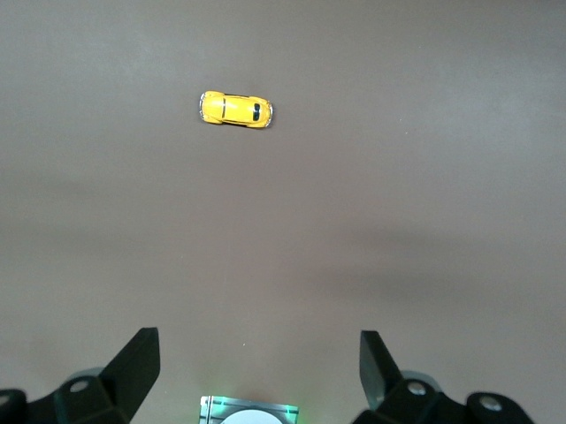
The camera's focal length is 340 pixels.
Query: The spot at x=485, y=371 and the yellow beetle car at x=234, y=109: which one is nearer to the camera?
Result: The nearer one is the yellow beetle car at x=234, y=109.
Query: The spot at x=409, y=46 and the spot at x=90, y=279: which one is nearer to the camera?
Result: The nearer one is the spot at x=409, y=46.
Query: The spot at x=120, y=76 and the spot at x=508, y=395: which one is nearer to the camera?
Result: The nearer one is the spot at x=120, y=76.
